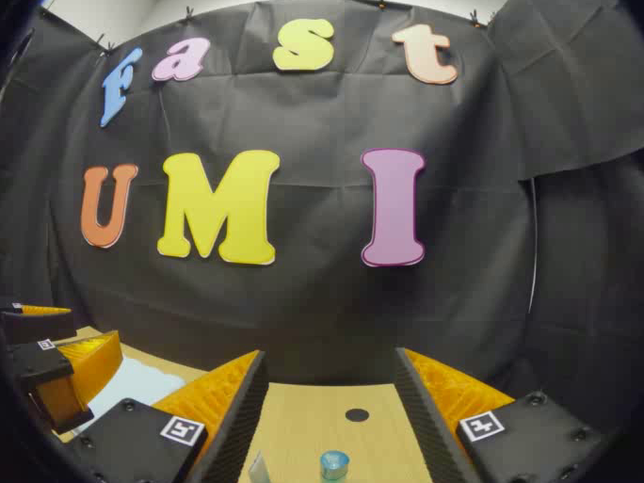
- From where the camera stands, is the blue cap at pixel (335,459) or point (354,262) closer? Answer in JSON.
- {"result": "blue cap at pixel (335,459)"}
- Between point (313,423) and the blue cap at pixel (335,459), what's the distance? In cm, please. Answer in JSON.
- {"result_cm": 29.7}
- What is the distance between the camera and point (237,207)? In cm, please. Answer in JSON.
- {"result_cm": 76.0}
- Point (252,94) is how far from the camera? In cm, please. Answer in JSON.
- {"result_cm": 76.0}
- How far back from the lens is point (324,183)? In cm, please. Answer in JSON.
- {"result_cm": 74.8}
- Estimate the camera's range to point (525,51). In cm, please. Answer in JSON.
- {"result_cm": 65.5}
